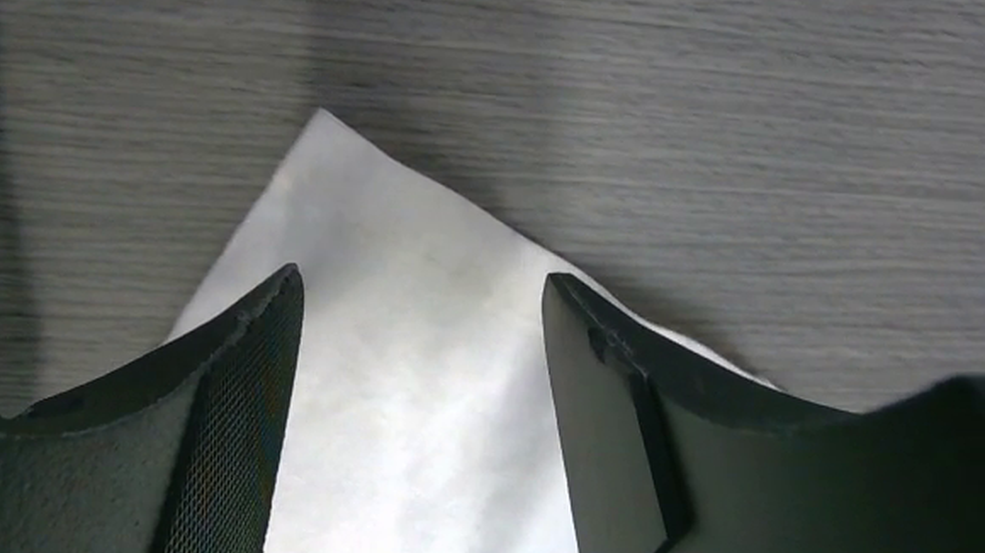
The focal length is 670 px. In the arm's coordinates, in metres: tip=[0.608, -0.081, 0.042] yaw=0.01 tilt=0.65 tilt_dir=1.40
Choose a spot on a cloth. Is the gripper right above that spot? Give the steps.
Cloth: pixel (420, 487)
Where the gripper would land: (418, 254)
Gap right in the image ≈ 0.001 m
Gap up in the image ≈ -0.070 m
Image right, in the arm's axes = (cos(yaw), sin(yaw)) = (cos(0.01), sin(0.01)) = (1.000, 0.010)
Image up, in the arm's axes = (-sin(yaw), cos(yaw)) = (-0.010, 1.000)
Move = gap right × image right + gap up × image up = 0.001 × (1.000, 0.010) + (-0.070) × (-0.010, 1.000) = (0.002, -0.070) m
Target = tip + move = (0.608, -0.081) + (0.002, -0.070) = (0.610, -0.151) m
Distance to move = √(0.002² + (-0.070)²) = 0.070 m
Lined up (within 0.02 m)? 0.070 ≥ 0.02, so no
